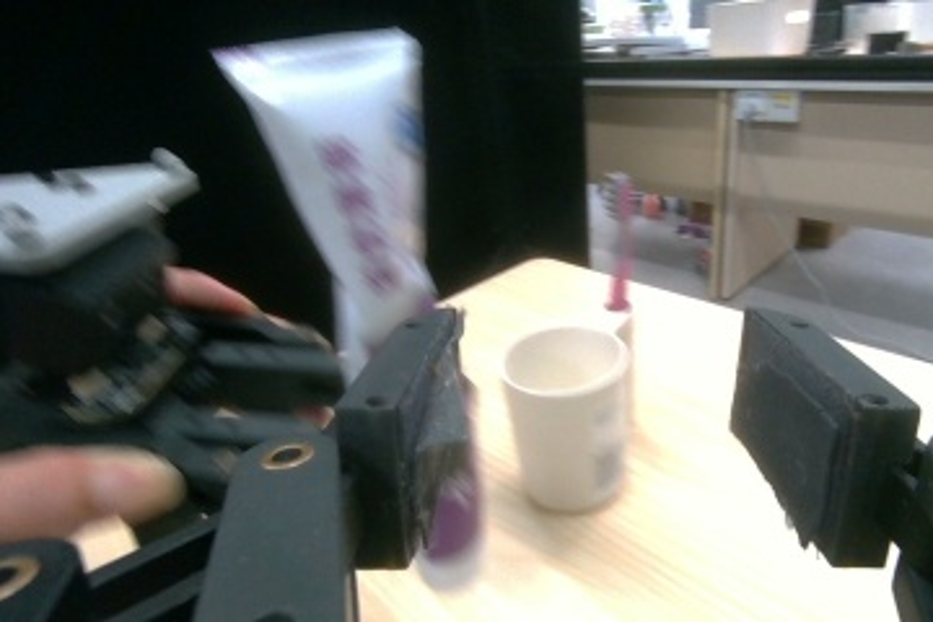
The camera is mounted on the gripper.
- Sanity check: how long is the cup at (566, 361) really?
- 4.4 inches end to end.
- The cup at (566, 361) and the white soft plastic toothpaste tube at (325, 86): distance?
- Looks like 10.5 inches.
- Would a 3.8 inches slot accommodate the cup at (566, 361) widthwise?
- Yes
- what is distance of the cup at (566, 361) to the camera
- Maybe 14.8 inches.
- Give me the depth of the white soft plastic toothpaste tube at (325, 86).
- Estimated at 5.2 inches.
